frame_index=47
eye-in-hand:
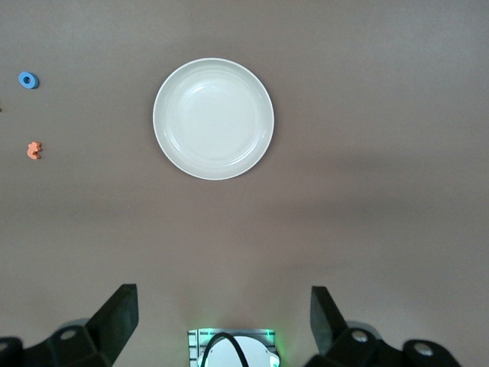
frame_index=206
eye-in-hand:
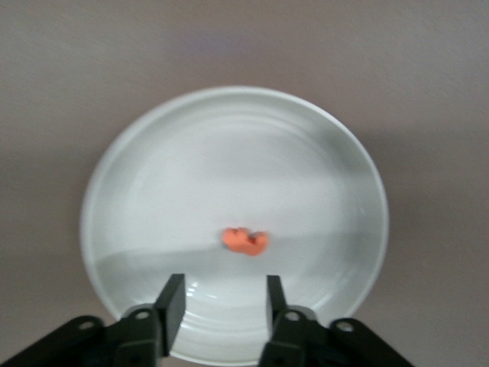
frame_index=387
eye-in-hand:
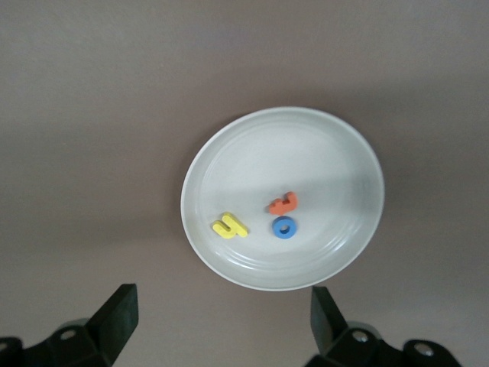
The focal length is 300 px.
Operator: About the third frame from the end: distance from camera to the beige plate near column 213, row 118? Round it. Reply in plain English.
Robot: Along the camera's viewing axis, the beige plate near column 213, row 118 is 0.50 m out.
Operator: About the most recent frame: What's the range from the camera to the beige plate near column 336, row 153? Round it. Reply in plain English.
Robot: The beige plate near column 336, row 153 has a depth from the camera of 0.29 m.
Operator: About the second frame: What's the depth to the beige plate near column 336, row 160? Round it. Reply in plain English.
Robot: The beige plate near column 336, row 160 lies at roughly 0.20 m from the camera.
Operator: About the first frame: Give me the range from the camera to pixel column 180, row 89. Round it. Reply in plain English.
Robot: Along the camera's viewing axis, pixel column 180, row 89 is 0.48 m out.
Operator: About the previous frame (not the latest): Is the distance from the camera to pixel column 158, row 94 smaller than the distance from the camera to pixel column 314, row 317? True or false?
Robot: false
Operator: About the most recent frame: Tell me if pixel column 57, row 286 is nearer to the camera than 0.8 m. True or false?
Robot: true
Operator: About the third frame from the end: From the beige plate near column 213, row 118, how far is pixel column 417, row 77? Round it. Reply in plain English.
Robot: The direct distance between the beige plate near column 213, row 118 and pixel column 417, row 77 works out to 0.35 m.
